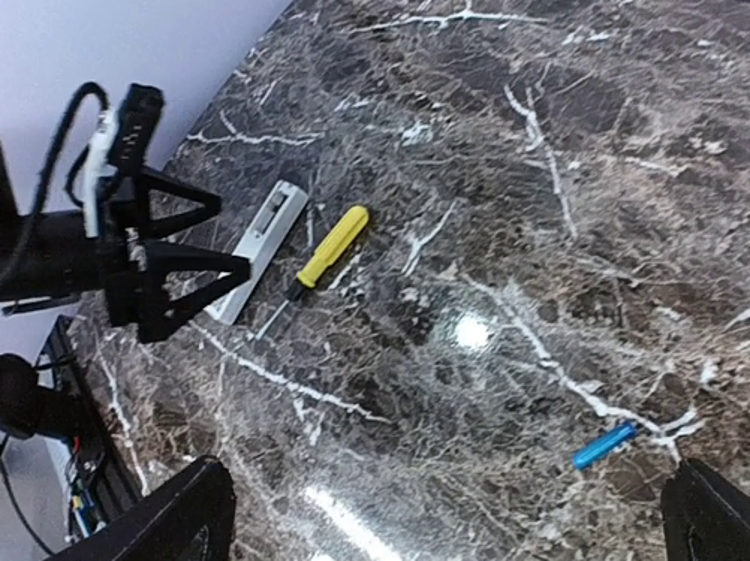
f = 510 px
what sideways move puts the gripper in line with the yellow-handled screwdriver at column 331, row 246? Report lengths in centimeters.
It comes to 10.1 cm left.

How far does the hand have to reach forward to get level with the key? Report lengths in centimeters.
I can't tell, because I don't see any key.

